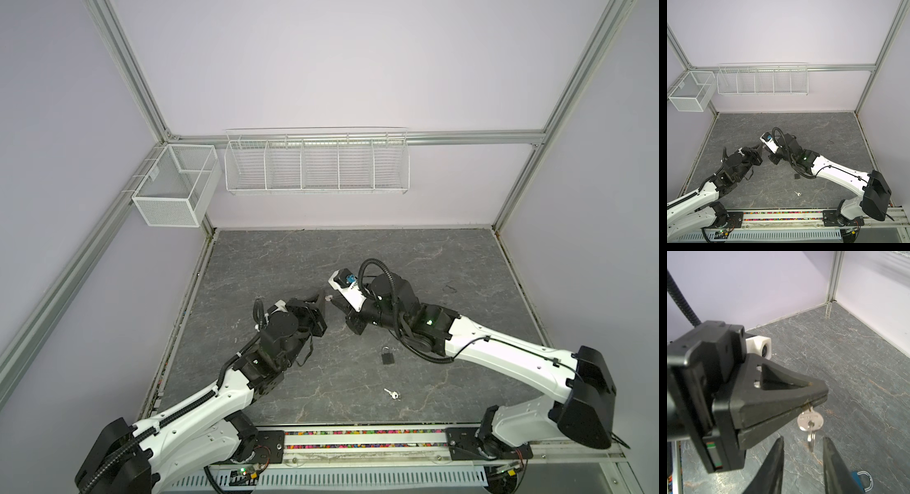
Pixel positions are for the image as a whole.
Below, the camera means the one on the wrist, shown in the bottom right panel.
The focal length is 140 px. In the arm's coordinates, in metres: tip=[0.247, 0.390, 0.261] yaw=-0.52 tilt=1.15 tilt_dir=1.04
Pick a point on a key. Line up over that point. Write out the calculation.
Key: pixel (810, 421)
Spot straight below the gripper: (800, 473)
Gap right in the picture ~ 0.007 m
Gap up in the picture ~ 0.017 m
Picture right, in the arm's axes = (cos(yaw), sin(yaw)) = (cos(-0.52), sin(-0.52)) = (0.868, -0.497)
Picture up, in the arm's axes = (-sin(yaw), cos(yaw)) = (0.497, 0.868)
Move = gap right * picture right + gap up * picture up = 0.007 * (0.868, -0.497) + 0.017 * (0.497, 0.868) = (0.015, 0.011) m
Target = tip + move = (0.247, 0.390) + (0.015, 0.011) = (0.262, 0.401) m
Distance to move = sqrt(0.015**2 + 0.011**2) = 0.019 m
Lined up before the move (within 0.02 m)? 0.019 < 0.02, so yes
